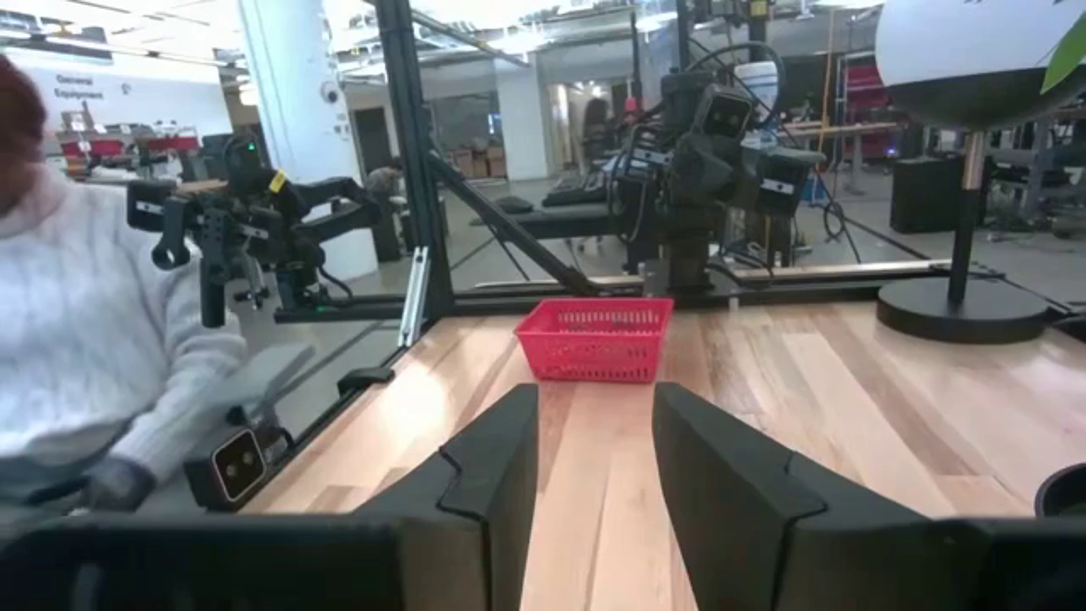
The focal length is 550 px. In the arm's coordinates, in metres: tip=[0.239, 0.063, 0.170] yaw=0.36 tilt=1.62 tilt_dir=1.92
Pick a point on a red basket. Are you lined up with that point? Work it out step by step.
Red basket: at (589, 338)
Going straight down, the gripper lands: below the image
Error right in the image ≈ 0.023 m
Error up in the image ≈ 0.406 m
Image right, in the arm's axes = (cos(yaw), sin(yaw)) = (cos(0.36), sin(0.36)) = (0.936, 0.352)
Image up, in the arm's axes = (-sin(yaw), cos(yaw)) = (-0.352, 0.936)
Move = error right × image right + error up × image up = 0.023 × (0.936, 0.352) + 0.406 × (-0.352, 0.936) = (-0.121, 0.388) m
Goal = tip + move = (0.239, 0.063) + (-0.121, 0.388) = (0.118, 0.451) m
Distance to move = √((-0.121)² + 0.388²) = 0.406 m
Lined up (within 0.02 m)? 0.406 ≥ 0.02, so no
